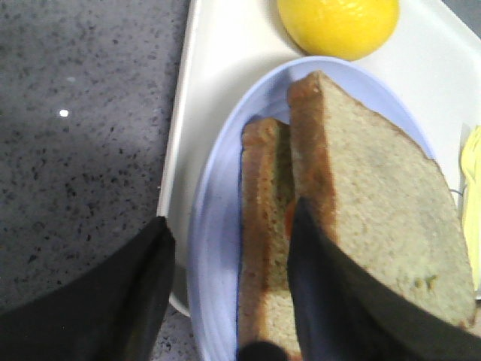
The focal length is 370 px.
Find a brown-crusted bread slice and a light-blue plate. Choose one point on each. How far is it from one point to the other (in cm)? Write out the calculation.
Brown-crusted bread slice: at (266, 308), depth ≈ 16.8 cm
Light-blue plate: at (214, 232), depth ≈ 17.3 cm
Offset in the image plane ≈ 4.1 cm
Depth offset = 17.3 - 16.8 = 0.5 cm
Distance = √(offset in the image plane² + depth offset²) = √(4.1² + 0.5²) = 4.1 cm
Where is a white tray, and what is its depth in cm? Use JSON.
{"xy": [428, 63], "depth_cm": 35.9}
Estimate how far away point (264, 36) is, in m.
0.23
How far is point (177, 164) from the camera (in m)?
0.19
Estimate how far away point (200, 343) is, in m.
0.16
